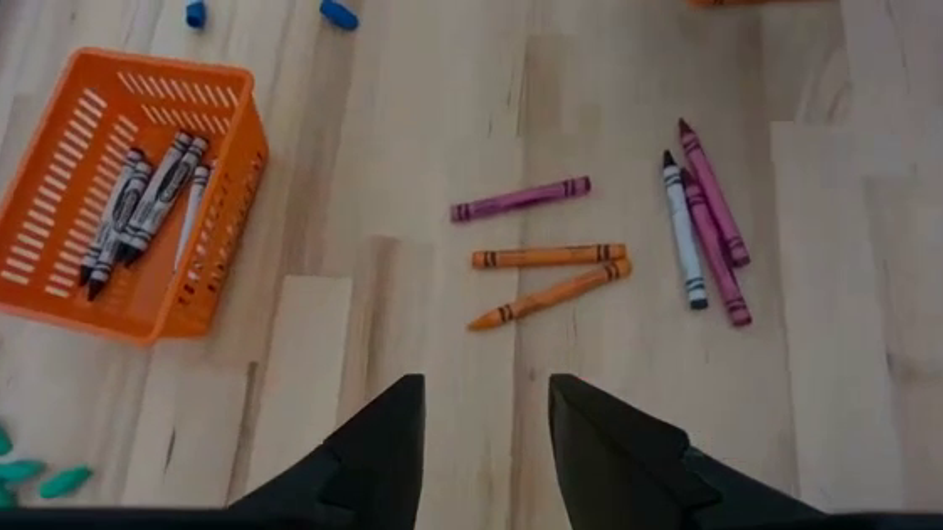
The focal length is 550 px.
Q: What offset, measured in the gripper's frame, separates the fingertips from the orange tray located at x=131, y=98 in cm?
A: 20.1 centimetres left, 6.3 centimetres up and 25.1 centimetres forward to reach the orange tray located at x=131, y=98.
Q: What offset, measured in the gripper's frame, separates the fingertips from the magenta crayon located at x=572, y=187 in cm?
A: 5.9 centimetres right, 1.5 centimetres up and 21.3 centimetres forward to reach the magenta crayon located at x=572, y=187.
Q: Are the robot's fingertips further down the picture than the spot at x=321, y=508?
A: No.
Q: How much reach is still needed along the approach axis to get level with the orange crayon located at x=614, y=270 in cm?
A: I'd say 18.2 centimetres.
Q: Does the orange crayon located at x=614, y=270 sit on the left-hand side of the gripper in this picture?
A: no
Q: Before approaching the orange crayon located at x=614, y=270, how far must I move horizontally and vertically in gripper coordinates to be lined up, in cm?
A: To line the gripper up with the orange crayon located at x=614, y=270 in its own frame, it should move 7.8 centimetres right and 2.4 centimetres down.
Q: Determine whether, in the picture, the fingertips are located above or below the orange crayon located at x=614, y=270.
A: In the picture, the fingertips are below the orange crayon located at x=614, y=270.
